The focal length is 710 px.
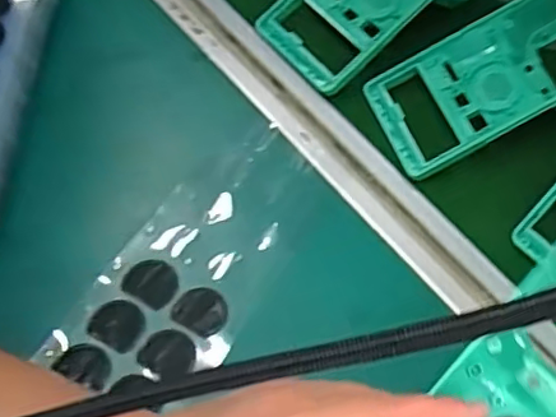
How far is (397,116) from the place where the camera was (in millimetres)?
462

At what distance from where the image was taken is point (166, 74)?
1.706 feet

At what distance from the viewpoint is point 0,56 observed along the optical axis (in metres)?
0.494

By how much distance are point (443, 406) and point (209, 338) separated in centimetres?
17.5

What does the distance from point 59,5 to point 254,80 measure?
146mm

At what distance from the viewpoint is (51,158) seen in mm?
487

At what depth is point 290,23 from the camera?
51.8 cm

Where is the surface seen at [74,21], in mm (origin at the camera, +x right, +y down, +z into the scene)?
(-135, -129, 529)

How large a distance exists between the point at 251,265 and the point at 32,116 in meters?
0.175

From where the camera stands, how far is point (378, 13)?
502 millimetres

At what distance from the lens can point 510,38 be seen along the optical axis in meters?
0.467

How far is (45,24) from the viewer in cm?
51.8

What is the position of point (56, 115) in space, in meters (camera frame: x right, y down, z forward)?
(-0.137, -0.060, 0.497)

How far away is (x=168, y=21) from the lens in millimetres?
539

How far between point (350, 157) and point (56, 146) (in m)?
0.186

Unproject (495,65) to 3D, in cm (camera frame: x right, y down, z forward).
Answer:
(14.9, -9.8, 46.8)
